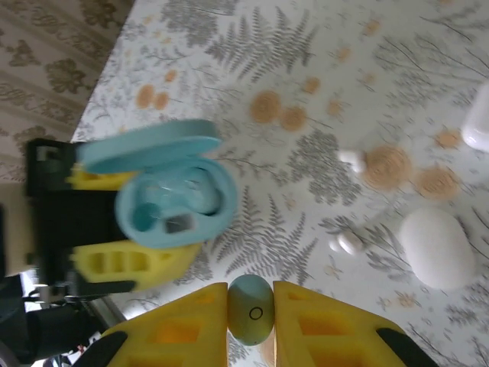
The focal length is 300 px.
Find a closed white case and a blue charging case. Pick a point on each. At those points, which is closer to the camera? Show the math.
Closed white case: pixel (438, 248), depth ~ 21.0 cm
Blue charging case: pixel (175, 201), depth ~ 14.3 cm
Depths: 14.3 < 21.0
Closer to the camera: blue charging case
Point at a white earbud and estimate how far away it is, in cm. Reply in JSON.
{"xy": [350, 243], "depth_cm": 25.4}
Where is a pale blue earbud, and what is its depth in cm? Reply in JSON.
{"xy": [250, 312], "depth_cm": 8.6}
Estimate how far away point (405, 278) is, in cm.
24.1
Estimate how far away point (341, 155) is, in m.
0.28
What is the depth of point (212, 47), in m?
0.40
